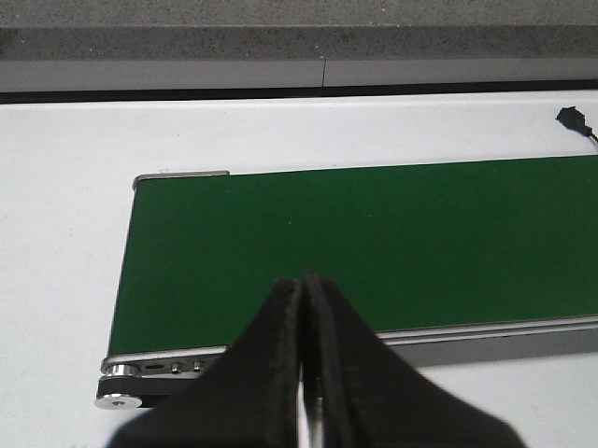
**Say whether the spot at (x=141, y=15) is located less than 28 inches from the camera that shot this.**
Yep.

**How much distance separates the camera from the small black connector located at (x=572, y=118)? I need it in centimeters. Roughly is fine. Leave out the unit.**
54

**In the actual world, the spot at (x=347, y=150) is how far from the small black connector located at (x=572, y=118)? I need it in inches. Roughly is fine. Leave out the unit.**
11

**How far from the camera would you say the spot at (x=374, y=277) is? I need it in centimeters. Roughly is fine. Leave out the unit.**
33

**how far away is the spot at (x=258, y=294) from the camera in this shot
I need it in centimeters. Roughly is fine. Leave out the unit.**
32

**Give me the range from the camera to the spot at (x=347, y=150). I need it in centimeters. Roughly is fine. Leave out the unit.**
51

